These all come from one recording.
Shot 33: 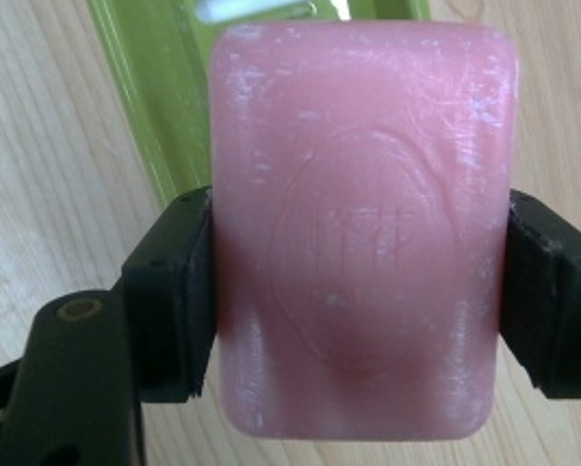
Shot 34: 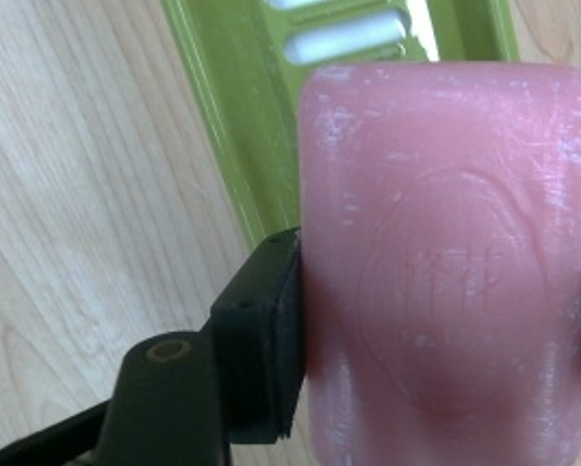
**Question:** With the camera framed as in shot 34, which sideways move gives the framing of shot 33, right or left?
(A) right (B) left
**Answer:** A

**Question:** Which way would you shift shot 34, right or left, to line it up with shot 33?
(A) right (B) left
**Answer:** B

